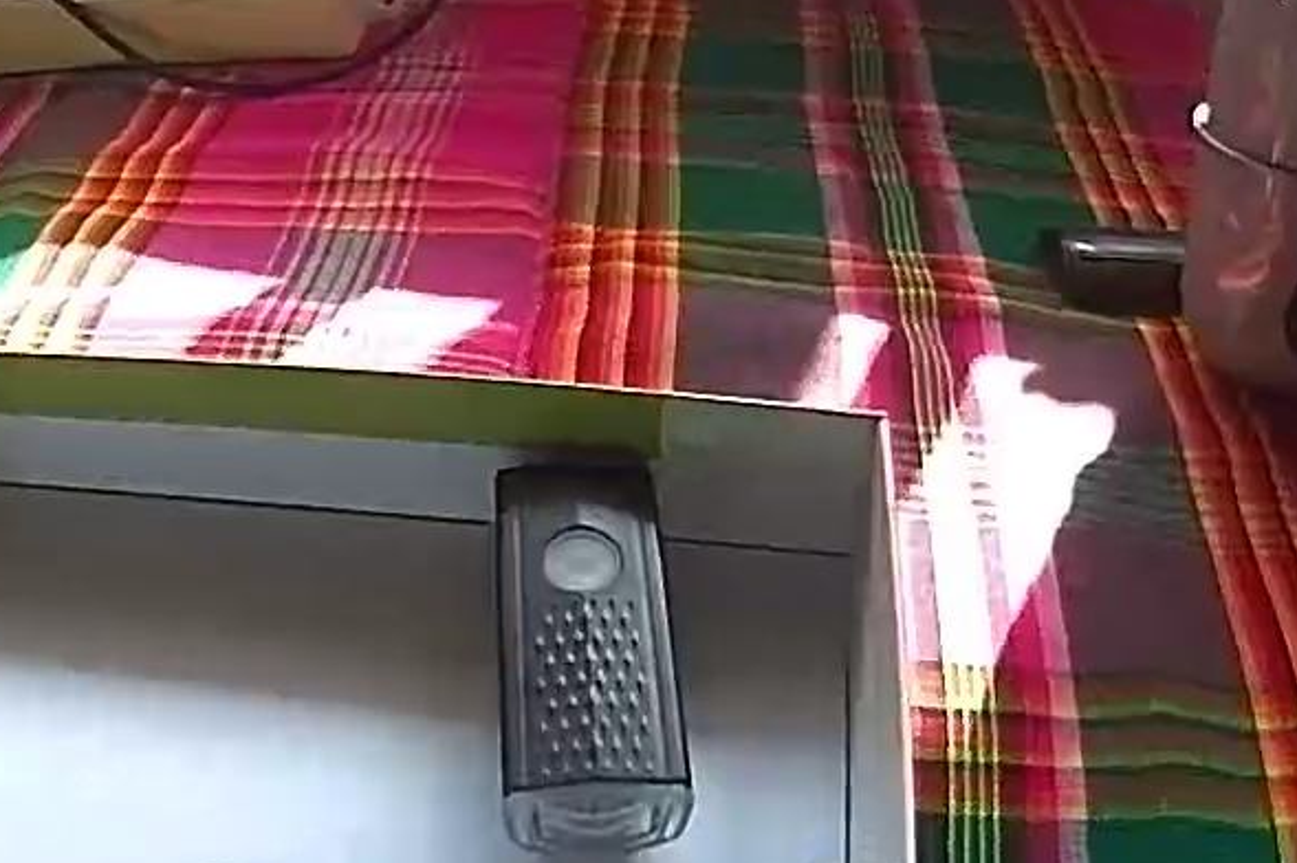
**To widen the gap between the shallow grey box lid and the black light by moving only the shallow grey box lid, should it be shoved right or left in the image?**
Left.

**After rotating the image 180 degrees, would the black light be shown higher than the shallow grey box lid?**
No.

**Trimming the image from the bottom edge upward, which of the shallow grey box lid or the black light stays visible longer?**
The black light.

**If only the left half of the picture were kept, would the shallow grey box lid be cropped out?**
No.

